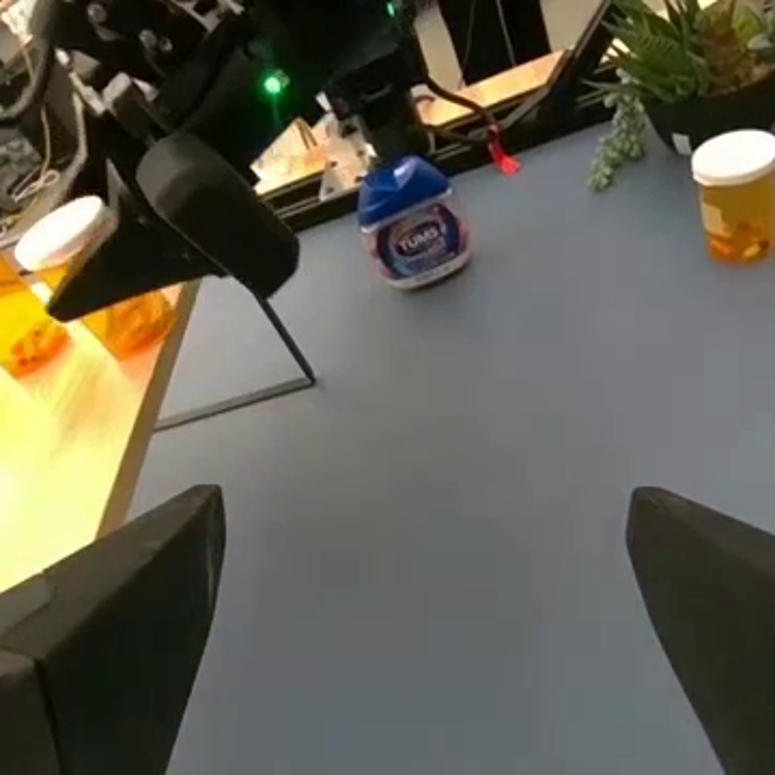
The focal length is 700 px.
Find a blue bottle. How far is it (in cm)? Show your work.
Location: (414, 229)
Edge pixels: (388, 167), (434, 281)
Span in the image = √((434 - 388)² + (281 - 167)²) = 123 px
Actual span ≈ 8.9 cm
Depth = focal length · actual span / span in the image = 700 · 8.9 / 123 = 50.7 cm
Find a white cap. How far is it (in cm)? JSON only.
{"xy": [739, 158], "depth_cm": 39.3}
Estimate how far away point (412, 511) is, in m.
0.398
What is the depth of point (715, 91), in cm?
45.8
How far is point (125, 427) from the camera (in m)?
0.301
